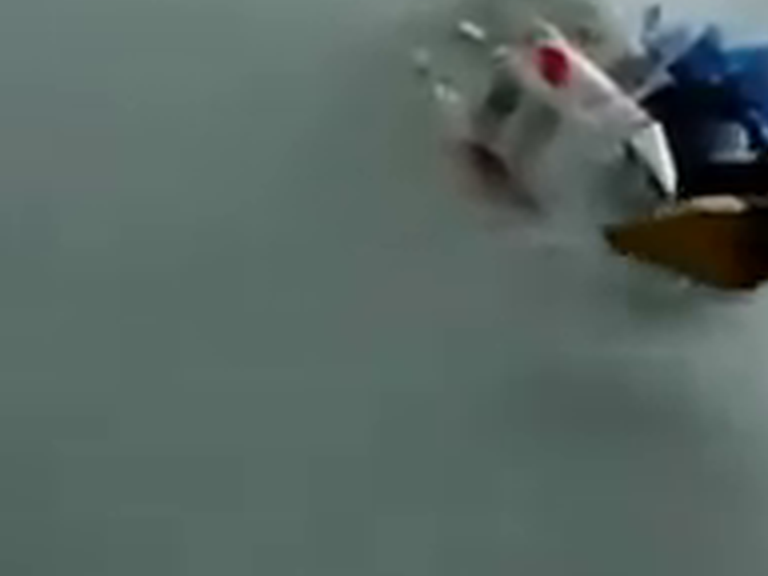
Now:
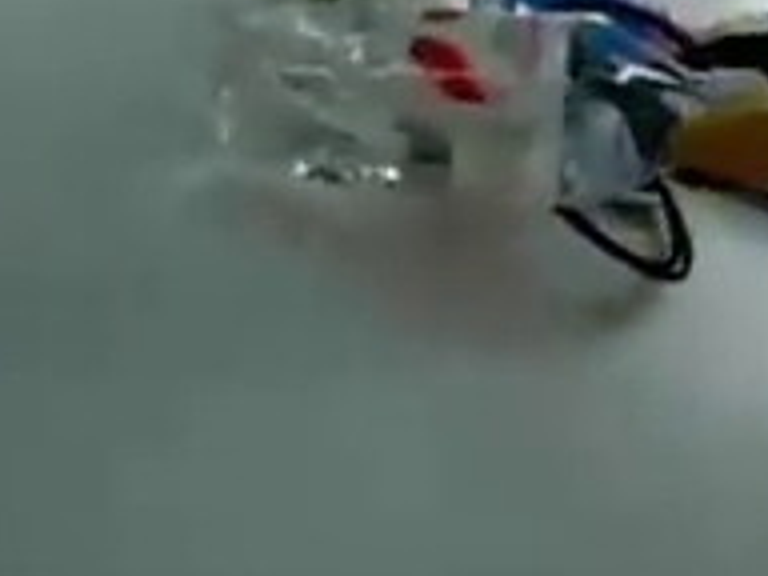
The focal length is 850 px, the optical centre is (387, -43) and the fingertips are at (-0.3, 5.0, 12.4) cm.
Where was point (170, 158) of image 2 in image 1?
[249, 186]
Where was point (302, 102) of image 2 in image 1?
[389, 130]
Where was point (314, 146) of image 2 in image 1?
[395, 172]
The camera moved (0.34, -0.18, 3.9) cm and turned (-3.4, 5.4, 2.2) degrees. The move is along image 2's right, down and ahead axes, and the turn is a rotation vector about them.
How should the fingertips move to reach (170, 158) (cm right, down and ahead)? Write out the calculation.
Same point in image 1: (249, 186)
Lens distortion: too large to triangulate
Depth ≈ 27.6 cm
Right of the camera ≈ -7.4 cm
Down from the camera ≈ 6.8 cm
From the fingertips = (right, down, depth) - fingertips = (-7.4, 6.8, 27.6) - (-0.3, 5.0, 12.4) = (-7.1, 1.8, 15.2) cm
Would the fingertips close on that exact spot? no
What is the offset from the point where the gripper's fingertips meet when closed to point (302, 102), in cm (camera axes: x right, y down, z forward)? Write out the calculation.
Same point in image 1: (389, 130)
Lens distortion: small
Corrected for the turn = (389, 130) rotated by (3.4, -5.4, -2.2) degrees = (315, 80)
Shift in y = 80 - 102 = -22 px
Pixels from centre = 80 - (-43) = 123 px
Depth = (focal length × move down - pixels from centre × move ahead) / shift = (850 × (-0.18) - 123 × 3.9) / (-22) = (-153 - 479.7) / (-22) = -632.7 / (-22) = 28.8 cm
Right of the camera = (x - centre x) × depth / focal length = (302 - 387) × 28.8 / 850 = -2.9 cm
Down from the camera = (y - centre y) × depth / focal length = (102 - (-43)) × 28.8 / 850 = 4.9 cm
From the fingertips = (right, down, depth) - fingertips = (-2.9, 4.9, 28.8) - (-0.3, 5.0, 12.4) = (-2.6, -0.1, 16.4) cm
Would the fingertips close on that exact spot? no
